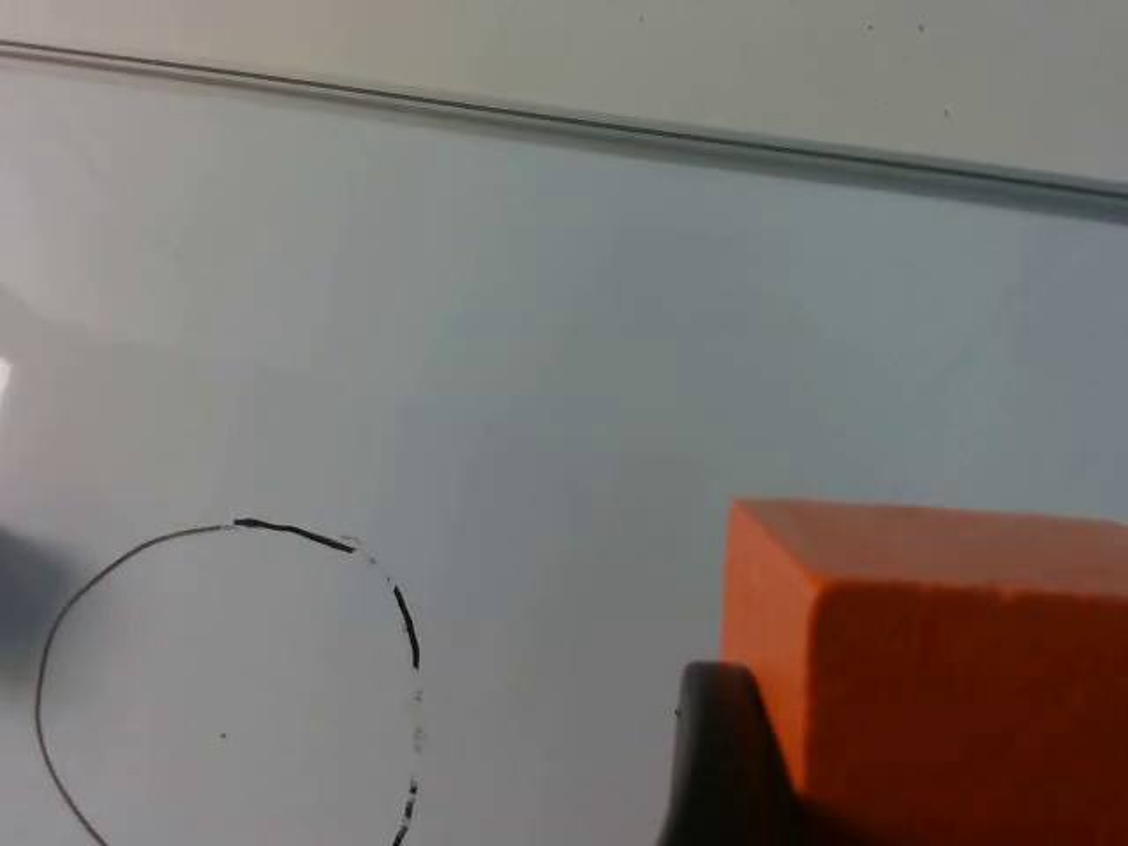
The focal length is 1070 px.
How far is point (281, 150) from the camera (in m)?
0.438
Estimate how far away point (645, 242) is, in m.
0.412
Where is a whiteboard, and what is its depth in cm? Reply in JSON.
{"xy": [582, 337], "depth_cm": 40.3}
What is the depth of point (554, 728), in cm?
36.4
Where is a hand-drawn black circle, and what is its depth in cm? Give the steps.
Position in the image: (231, 677)
Edge pixels: (37, 681), (420, 681)
Size in the image = 420 - 37 = 383 px
Actual size ≈ 13.7 cm
Depth = focal length · actual size / size in the image = 1070 · 13.7 / 383 = 38.3 cm
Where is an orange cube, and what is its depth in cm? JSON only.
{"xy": [952, 670], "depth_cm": 9.2}
